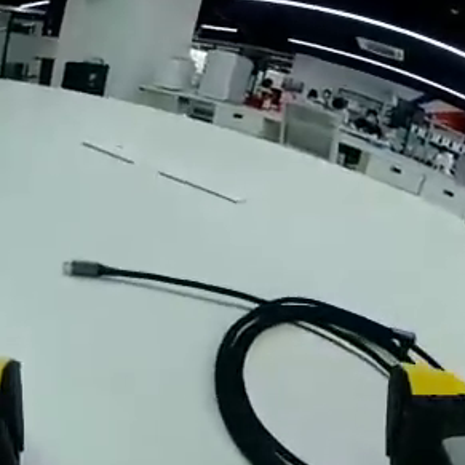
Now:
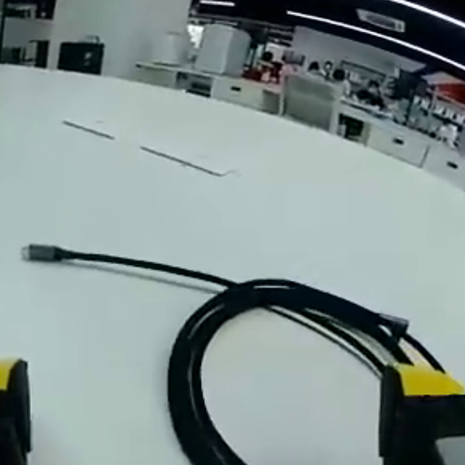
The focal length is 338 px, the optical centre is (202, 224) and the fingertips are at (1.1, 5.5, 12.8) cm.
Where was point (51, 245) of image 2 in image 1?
[94, 261]
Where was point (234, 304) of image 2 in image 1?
[265, 319]
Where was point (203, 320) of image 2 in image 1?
[241, 332]
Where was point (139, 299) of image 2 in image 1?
[175, 314]
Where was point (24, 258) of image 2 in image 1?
[66, 272]
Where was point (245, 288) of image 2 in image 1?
[274, 305]
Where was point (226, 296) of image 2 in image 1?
[257, 312]
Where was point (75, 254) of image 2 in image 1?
[116, 271]
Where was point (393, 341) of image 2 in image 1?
[403, 351]
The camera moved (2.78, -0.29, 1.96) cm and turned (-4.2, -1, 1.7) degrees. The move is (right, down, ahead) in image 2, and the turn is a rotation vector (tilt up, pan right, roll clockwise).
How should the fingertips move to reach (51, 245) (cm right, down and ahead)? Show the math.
Same point in image 1: (94, 261)
Lens distortion: too large to triangulate
Estimated depth ≈ 22.5 cm
Right of the camera ≈ -10.8 cm
Down from the camera ≈ 1.5 cm
Offset = (right, down, depth) - fingertips = (-10.8, 1.5, 22.5) - (1.1, 5.5, 12.8) = (-11.9, -4.0, 9.7) cm
Between the fingers? no
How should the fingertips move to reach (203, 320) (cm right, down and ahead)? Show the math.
Same point in image 1: (241, 332)
Lens distortion: small
Without the rotation = (241, 332) rotated by (4.2, 1, -1.7) degrees = (249, 304)
Shift in x = 249 - 203 = 46 px
Pixels from centre = 249 - 202 = 47 px
Depth = (focal length * move right - pixels from centre * move ahead) / shift = (338 * 2.78 - 47 * 1.96) / 46 = (939.64 - 92.12) / 46 = 847.52 / 46 = 18.4 cm
Right of the camera ≈ 0.1 cm
Down from the camera ≈ 5.4 cm
Offset = (right, down, depth) - fingertips = (0.1, 5.4, 18.4) - (1.1, 5.5, 12.8) = (-1.0, -0.1, 5.6) cm
Between the fingers? no
